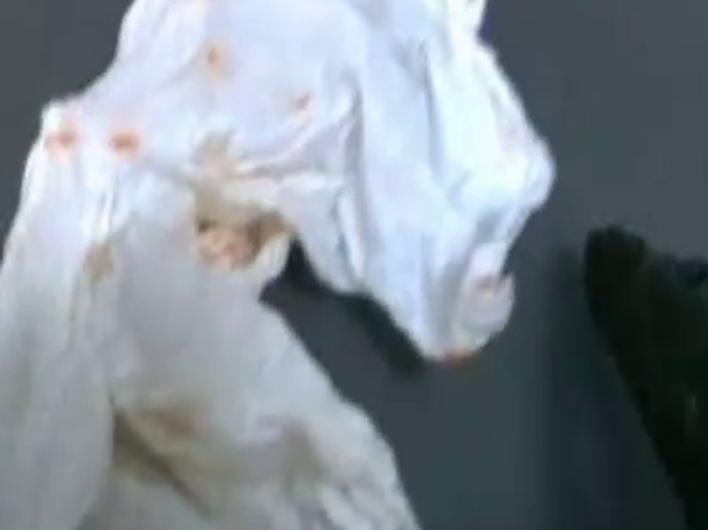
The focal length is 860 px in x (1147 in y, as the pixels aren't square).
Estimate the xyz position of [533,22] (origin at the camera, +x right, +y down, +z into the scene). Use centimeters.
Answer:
(2.6, -2.8, 14.0)

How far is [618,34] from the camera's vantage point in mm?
139

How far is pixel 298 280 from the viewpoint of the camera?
4.79 inches

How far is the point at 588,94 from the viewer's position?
0.135 meters

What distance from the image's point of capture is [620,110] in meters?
0.134

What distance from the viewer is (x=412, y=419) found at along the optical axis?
11.9 centimetres

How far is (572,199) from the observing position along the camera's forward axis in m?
0.129

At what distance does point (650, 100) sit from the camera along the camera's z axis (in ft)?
0.442

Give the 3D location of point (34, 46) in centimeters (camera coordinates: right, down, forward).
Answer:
(-5.1, -2.6, 13.1)

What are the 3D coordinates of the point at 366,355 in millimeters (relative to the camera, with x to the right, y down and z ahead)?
(1, 9, 119)

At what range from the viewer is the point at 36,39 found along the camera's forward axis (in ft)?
0.431

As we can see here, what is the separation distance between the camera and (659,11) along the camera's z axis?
0.142 meters
